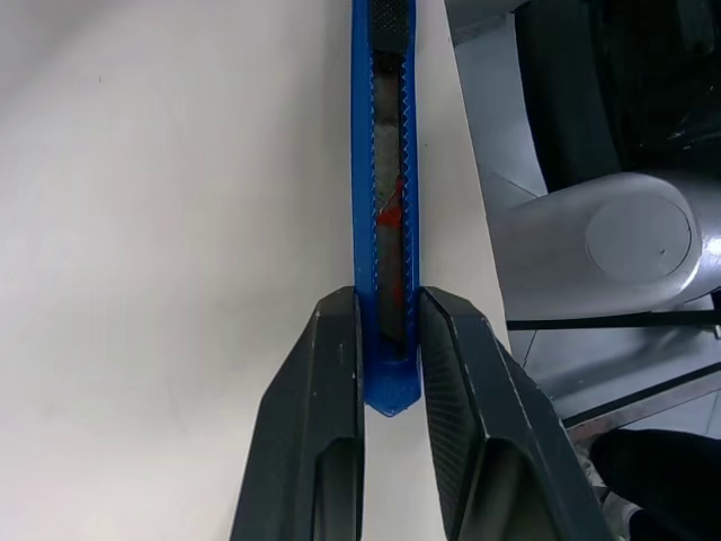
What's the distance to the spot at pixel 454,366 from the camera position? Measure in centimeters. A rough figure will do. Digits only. 7
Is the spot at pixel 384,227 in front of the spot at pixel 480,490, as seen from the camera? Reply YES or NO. NO.
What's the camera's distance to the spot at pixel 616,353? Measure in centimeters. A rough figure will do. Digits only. 81
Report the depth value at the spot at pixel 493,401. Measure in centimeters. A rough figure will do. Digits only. 6
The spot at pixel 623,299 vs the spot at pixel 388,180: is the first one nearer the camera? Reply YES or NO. NO.
